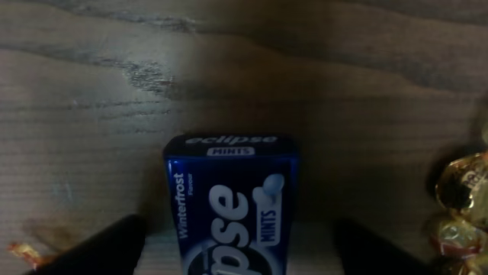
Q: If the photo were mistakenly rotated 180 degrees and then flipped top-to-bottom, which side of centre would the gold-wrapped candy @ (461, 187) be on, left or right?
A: left
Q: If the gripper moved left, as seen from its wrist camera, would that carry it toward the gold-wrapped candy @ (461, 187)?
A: no
